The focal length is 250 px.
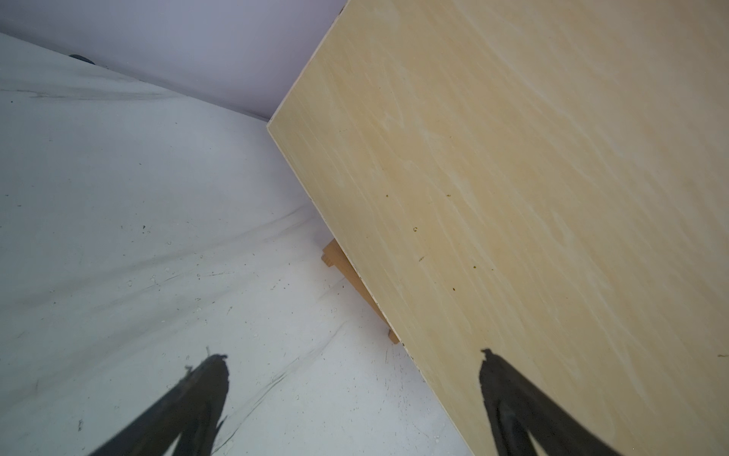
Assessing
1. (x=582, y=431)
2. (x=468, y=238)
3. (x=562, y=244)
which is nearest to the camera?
(x=582, y=431)

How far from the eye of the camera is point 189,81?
0.41 meters

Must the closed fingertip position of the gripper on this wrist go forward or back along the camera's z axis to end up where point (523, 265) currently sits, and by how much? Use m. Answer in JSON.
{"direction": "forward", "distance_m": 0.102}

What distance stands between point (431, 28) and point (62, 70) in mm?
452

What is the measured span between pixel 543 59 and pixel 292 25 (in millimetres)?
346

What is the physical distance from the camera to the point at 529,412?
0.239 ft

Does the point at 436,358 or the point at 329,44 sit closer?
the point at 329,44

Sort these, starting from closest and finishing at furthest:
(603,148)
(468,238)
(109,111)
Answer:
(603,148), (468,238), (109,111)

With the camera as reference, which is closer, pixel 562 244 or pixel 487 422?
pixel 562 244

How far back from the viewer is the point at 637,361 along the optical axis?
0.18 meters

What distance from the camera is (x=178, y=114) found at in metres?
0.38

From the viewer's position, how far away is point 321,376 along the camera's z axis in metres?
0.33

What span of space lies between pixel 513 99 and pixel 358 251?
0.18 m

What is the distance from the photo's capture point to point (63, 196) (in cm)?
26.9

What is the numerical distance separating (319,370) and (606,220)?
32.1 centimetres

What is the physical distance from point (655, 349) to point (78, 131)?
57.9 centimetres

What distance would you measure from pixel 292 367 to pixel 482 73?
1.111 ft

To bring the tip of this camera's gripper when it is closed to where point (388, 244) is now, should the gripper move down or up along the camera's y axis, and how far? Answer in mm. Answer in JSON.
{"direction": "up", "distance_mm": 33}

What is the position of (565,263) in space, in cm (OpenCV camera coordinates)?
(14.7, 2.6, 18.3)

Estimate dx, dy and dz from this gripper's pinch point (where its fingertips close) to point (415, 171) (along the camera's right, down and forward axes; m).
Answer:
(0.048, -0.093, 0.124)

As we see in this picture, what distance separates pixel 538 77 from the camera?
16.0 cm

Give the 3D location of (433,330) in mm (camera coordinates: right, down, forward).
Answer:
(73, 97, 252)

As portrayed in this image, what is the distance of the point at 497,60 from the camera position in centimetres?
16.9

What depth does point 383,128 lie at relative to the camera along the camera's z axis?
0.733 ft

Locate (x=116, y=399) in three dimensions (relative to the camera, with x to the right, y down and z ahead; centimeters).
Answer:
(-21.7, 14.5, 22.7)

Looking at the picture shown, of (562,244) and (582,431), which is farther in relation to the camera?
(562,244)

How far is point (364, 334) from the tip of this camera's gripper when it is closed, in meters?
0.31
